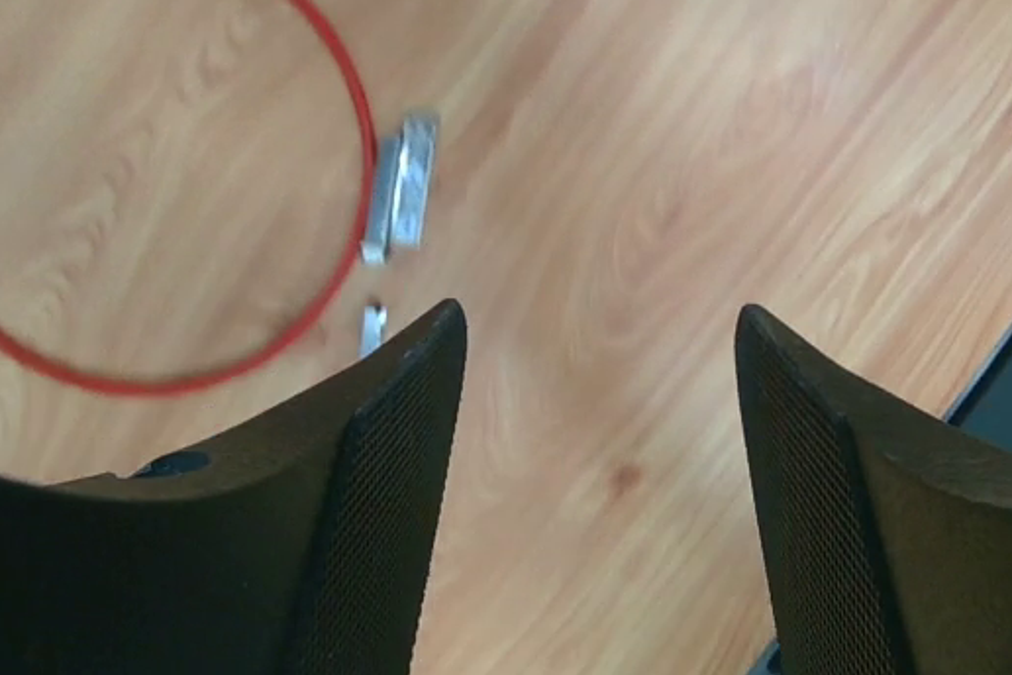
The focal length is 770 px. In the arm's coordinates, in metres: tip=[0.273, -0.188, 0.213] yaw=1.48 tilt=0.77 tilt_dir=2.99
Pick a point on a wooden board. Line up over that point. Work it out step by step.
Wooden board: pixel (812, 34)
Spot straight below the gripper: (575, 228)
Gap right in the picture ≈ 0.107 m
Gap up in the picture ≈ 0.089 m
Picture right, in the arm's axes = (cos(yaw), sin(yaw)) = (cos(1.48), sin(1.48)) = (0.091, 0.996)
Picture up, in the arm's axes = (-sin(yaw), cos(yaw)) = (-0.996, 0.091)
Move = gap right · picture right + gap up · picture up = 0.107 · (0.091, 0.996) + 0.089 · (-0.996, 0.091) = (-0.079, 0.115) m
Goal = tip + move = (0.273, -0.188) + (-0.079, 0.115) = (0.194, -0.073) m
Distance to move = √((-0.079)² + 0.115²) = 0.140 m
Lined up before the move (within 0.02 m)? 0.140 ≥ 0.02, so no
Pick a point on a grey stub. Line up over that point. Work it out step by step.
Grey stub: pixel (406, 152)
Spot straight below the gripper: (575, 228)
Gap right in the picture ≈ -0.073 m
Gap up in the picture ≈ 0.034 m
Picture right, in the arm's axes = (cos(yaw), sin(yaw)) = (cos(1.48), sin(1.48)) = (0.091, 0.996)
Picture up, in the arm's axes = (-sin(yaw), cos(yaw)) = (-0.996, 0.091)
Move = gap right · picture right + gap up · picture up = -0.073 · (0.091, 0.996) + 0.034 · (-0.996, 0.091) = (-0.041, -0.070) m
Goal = tip + move = (0.273, -0.188) + (-0.041, -0.070) = (0.232, -0.258) m
Distance to move = √((-0.041)² + (-0.070)²) = 0.081 m
Lined up before the move (within 0.02 m)? 0.081 ≥ 0.02, so no
